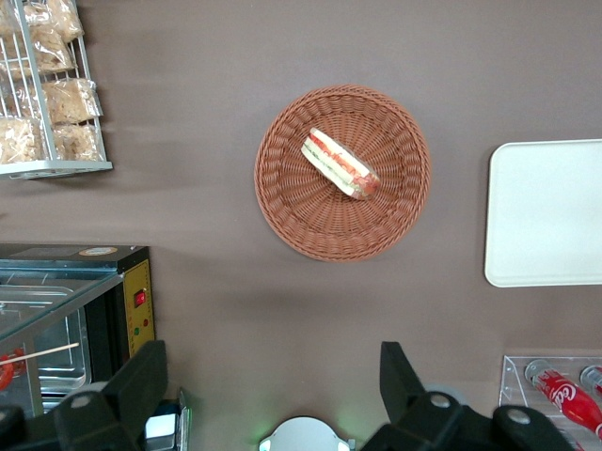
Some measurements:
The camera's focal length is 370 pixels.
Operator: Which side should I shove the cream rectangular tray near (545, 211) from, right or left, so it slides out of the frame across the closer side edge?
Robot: Left.
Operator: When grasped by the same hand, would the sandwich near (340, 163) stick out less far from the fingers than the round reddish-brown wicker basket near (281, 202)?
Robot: Yes.
